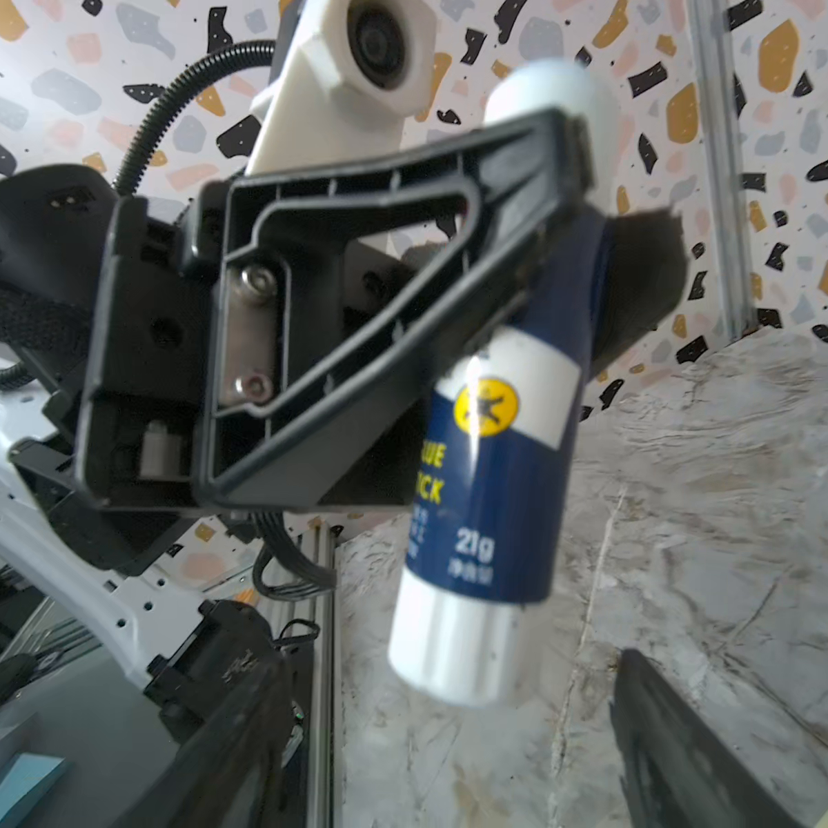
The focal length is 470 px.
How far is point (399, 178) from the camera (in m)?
0.078
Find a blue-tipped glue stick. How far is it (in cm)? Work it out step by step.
Location: (497, 450)
Edges: (449, 372), (579, 394)
Span in pixels = √((579 − 449)² + (394 − 372)²) = 132 px
Physical span ≈ 2.0 cm
Depth = focal length × physical span / span in pixels = 470 × 2.0 / 132 = 7.1 cm
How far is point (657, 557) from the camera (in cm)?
44.7
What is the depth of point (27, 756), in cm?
53.5
